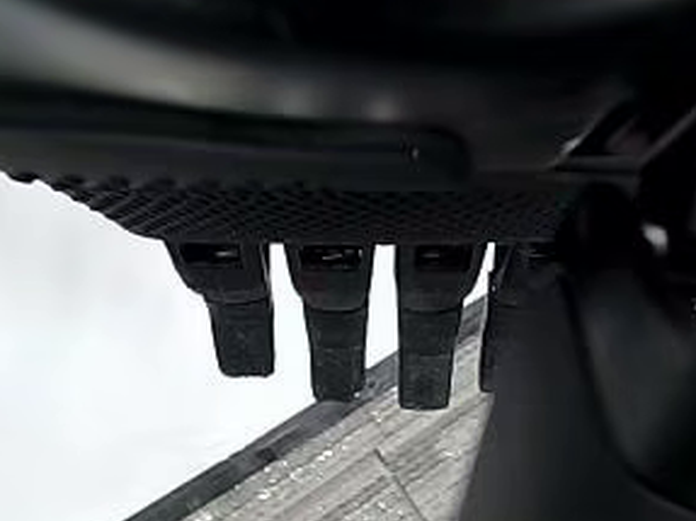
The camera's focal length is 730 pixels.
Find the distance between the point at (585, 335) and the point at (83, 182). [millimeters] My estimate is 51 millimeters.
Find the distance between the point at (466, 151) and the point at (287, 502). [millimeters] My estimate is 560 millimeters.
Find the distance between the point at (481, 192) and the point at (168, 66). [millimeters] My estimate is 32 millimeters.
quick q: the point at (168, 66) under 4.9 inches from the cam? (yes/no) Yes.
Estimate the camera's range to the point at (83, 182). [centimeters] It's roughly 7.8 centimeters from the lens.
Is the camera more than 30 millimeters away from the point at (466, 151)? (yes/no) Yes.
